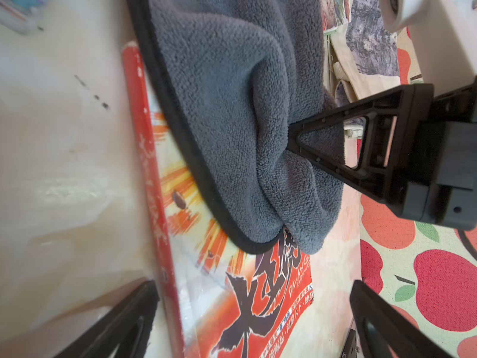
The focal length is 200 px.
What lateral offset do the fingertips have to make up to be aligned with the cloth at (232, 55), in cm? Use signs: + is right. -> -1
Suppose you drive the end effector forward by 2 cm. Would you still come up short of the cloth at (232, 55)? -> Yes
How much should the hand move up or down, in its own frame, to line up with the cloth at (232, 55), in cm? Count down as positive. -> -9
